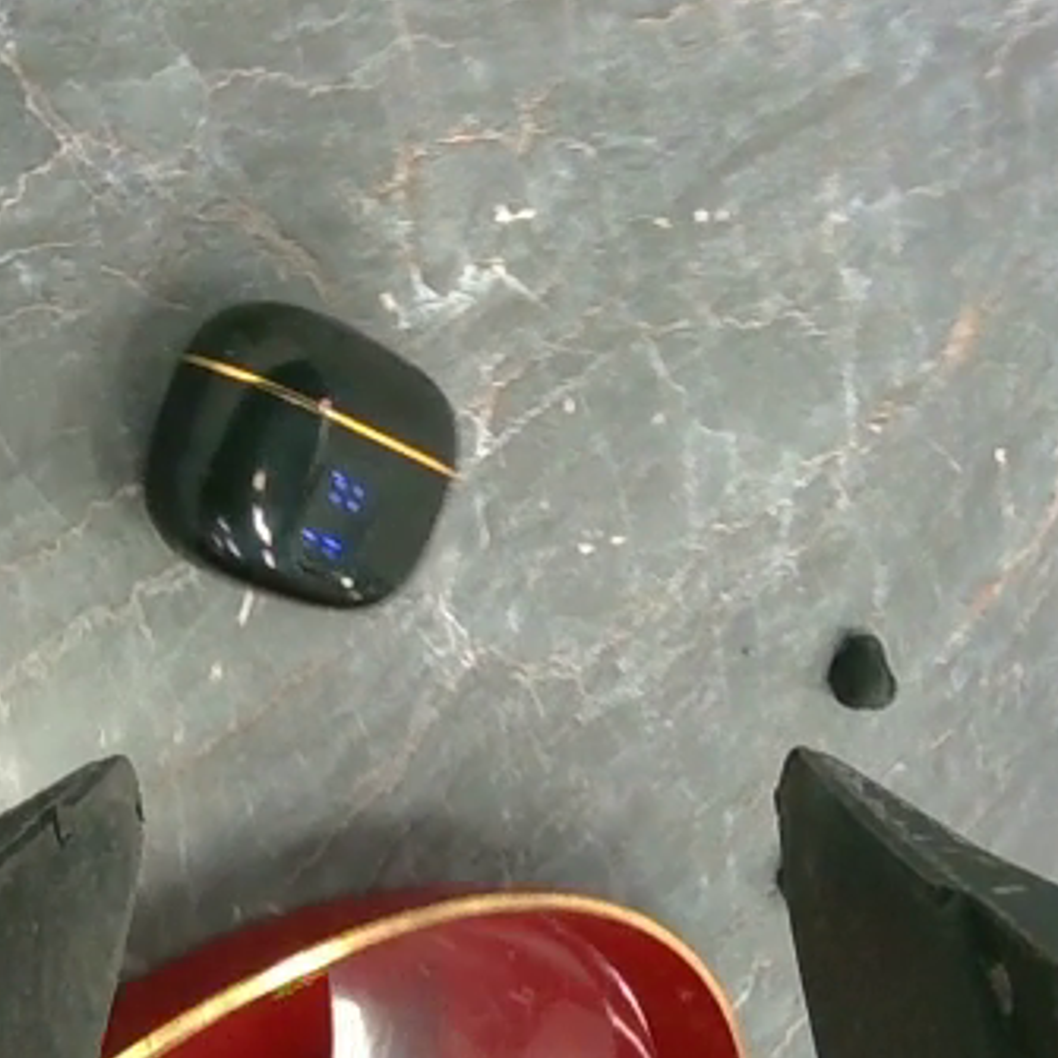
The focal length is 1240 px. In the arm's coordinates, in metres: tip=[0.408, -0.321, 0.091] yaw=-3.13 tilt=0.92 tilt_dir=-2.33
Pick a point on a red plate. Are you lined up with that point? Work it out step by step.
Red plate: pixel (317, 1031)
Going straight down, the gripper lands at: (147, 654)
Error right in the picture ~ 0.031 m
Error up in the picture ~ -0.086 m
Picture right, in the arm's axes = (cos(yaw), sin(yaw)) = (cos(-3.13), sin(-3.13)) = (-1.000, -0.012)
Picture up, in the arm's axes = (-sin(yaw), cos(yaw)) = (0.012, -1.000)
Move = error right * picture right + error up * picture up = 0.031 * (-1.000, -0.012) + (-0.086) * (0.012, -1.000) = (-0.032, 0.086) m
Target = tip + move = (0.408, -0.321) + (-0.032, 0.086) = (0.376, -0.235) m
Distance to move = sqrt((-0.032)**2 + 0.086**2) = 0.092 m
Lined up (within 0.02 m)? 0.092 >= 0.02, so no
